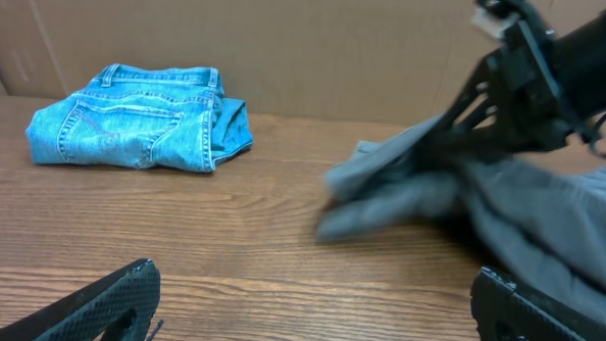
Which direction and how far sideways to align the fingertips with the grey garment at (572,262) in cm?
20 centimetres to the right.
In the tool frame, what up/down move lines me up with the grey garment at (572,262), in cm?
12 centimetres down.
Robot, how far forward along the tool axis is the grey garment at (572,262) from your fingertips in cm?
Roughly 13 centimetres.
